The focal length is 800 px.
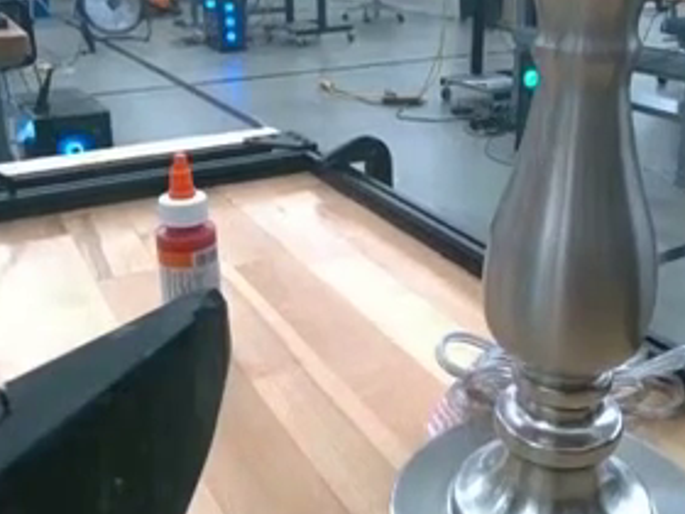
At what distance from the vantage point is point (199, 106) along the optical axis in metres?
4.012

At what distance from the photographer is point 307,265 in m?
0.619

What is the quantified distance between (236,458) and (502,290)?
0.637ft

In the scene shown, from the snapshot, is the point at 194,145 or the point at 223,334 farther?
the point at 194,145

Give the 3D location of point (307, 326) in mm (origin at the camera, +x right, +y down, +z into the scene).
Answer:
(-22, 45, 529)

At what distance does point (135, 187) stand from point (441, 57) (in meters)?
4.030

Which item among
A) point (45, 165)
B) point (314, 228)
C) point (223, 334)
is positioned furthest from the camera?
point (45, 165)

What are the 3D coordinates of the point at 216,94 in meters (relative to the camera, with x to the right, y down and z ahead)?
(-0.659, -0.868, 4.270)

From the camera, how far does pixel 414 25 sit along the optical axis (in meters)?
5.225

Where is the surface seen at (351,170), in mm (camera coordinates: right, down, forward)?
(10, -85, 776)

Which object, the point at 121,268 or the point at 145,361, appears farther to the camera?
the point at 121,268

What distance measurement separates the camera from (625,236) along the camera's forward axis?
0.248 metres

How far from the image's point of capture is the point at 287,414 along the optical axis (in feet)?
1.443

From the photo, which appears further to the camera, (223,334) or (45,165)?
(45,165)

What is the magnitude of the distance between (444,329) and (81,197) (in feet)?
1.298

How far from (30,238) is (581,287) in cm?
54.8

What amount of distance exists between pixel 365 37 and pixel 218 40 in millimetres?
928

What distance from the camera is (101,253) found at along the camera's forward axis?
2.143 ft

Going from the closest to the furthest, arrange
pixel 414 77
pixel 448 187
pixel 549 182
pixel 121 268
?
pixel 549 182, pixel 121 268, pixel 448 187, pixel 414 77

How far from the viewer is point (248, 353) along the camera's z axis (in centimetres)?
50.2

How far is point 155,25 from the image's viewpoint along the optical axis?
16.978 ft

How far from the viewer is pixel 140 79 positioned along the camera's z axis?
4675 millimetres
